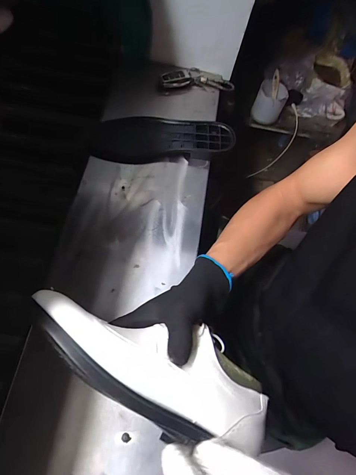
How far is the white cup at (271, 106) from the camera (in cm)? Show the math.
Opposite edges: (280, 82), (262, 124)
Physical span ≈ 14.4 cm
Span in the image = √((280 - 262)² + (124 - 82)²) = 46 px
Focal length ≈ 290 px
Distance = focal length × physical span / span in the image = 290 × 14.4 / 46 = 90.8 cm
